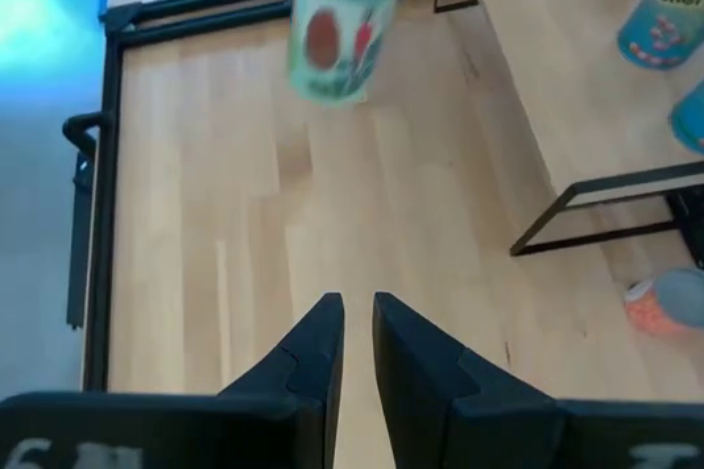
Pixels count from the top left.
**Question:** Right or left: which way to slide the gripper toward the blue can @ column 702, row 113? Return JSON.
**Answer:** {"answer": "right"}

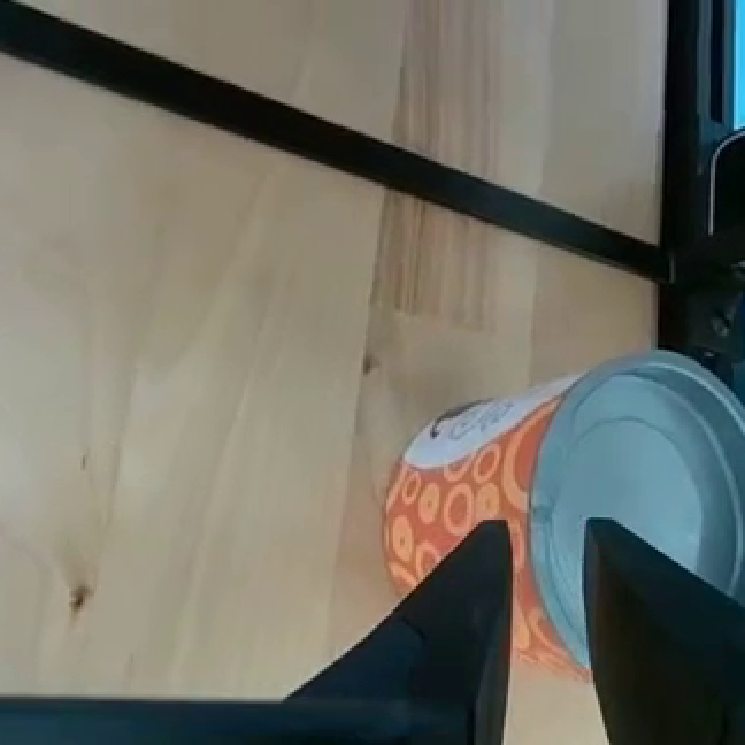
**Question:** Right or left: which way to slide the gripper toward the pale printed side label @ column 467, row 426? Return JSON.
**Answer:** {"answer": "left"}

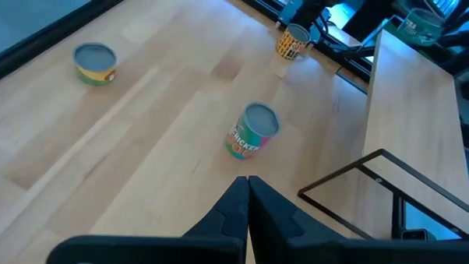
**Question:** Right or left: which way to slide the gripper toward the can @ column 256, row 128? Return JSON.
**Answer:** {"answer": "right"}

